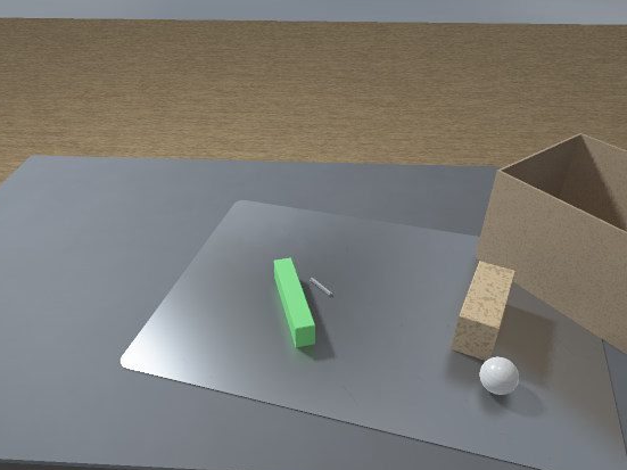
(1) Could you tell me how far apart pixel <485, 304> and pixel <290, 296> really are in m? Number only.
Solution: 0.192
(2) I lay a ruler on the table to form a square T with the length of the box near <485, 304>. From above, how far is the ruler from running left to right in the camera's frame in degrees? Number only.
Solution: 26
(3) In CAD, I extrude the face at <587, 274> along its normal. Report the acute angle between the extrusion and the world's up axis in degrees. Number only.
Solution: 90
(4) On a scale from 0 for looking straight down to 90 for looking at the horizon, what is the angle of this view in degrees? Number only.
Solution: 54
